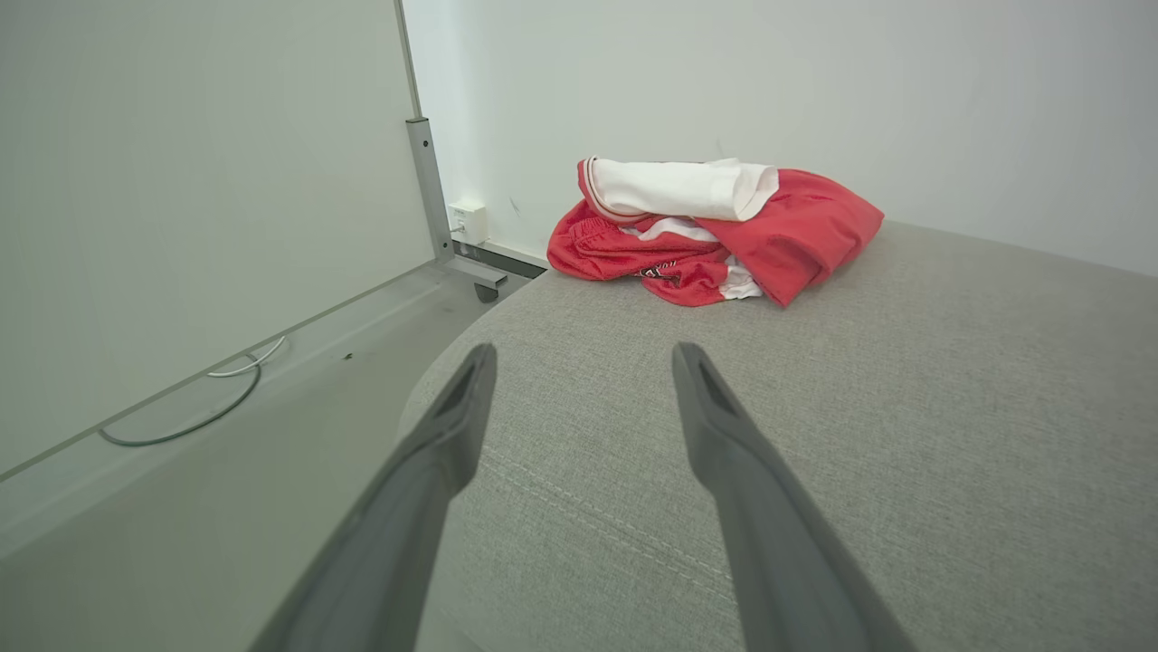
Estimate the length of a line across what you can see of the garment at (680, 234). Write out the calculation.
True span ≈ 25.4 cm
Edges: (556, 228), (866, 244)
Span in pixels = sqrt((866 - 556)^2 + (244 - 228)^2) = 310 px
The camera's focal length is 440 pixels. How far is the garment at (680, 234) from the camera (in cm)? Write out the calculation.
Depth = focal length * true span / span in pixels = 440 * 25.4 / 310 = 36.1 cm
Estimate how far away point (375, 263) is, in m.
0.965
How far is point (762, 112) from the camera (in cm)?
67.6
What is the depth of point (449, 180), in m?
1.141
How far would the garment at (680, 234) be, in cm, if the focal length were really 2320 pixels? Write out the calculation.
Depth = focal length * true span / span in pixels = 2320 * 25.4 / 310 = 190.1 cm
